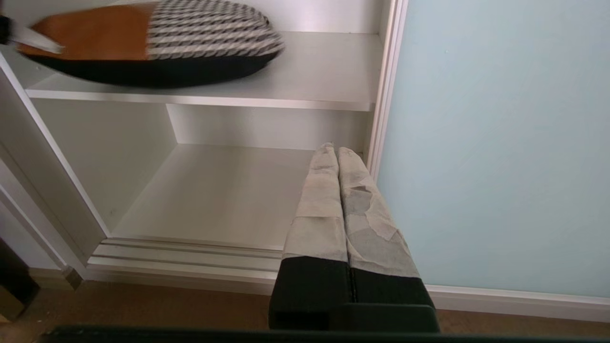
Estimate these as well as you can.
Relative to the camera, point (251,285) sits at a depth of 79.8 centimeters.
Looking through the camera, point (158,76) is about 57.4 centimeters away.
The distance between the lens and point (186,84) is 60.8 centimeters.
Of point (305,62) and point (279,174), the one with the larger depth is point (279,174).
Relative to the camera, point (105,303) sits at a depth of 80.7 centimeters.
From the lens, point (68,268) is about 81.1 centimeters away.
